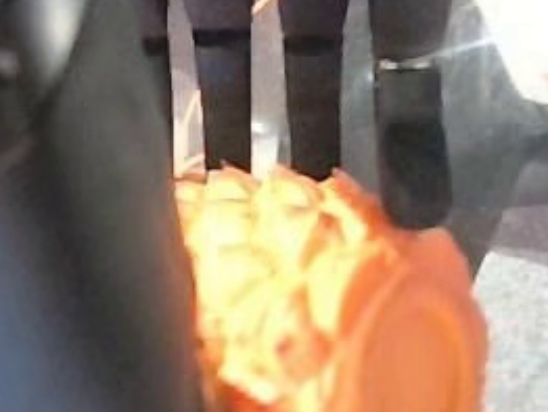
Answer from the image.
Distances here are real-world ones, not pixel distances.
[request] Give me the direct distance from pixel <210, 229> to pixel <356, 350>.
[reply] about 4 cm
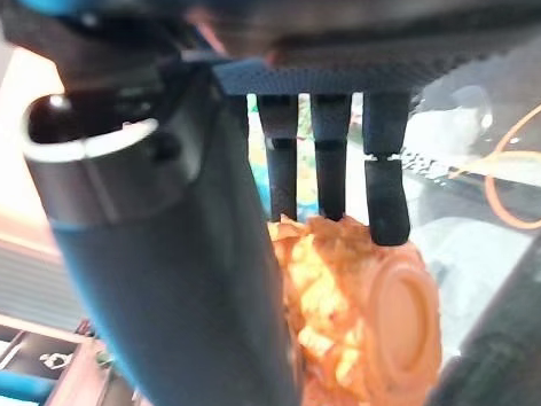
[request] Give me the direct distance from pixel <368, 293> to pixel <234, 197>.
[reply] about 9 cm
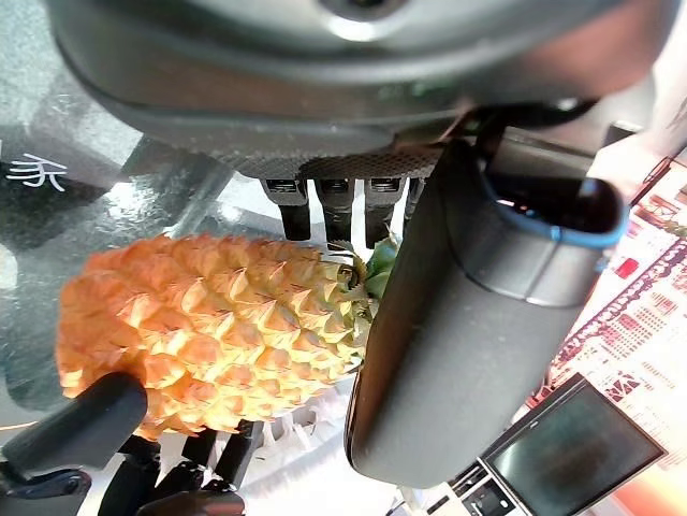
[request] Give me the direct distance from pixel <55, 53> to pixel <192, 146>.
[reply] about 15 cm
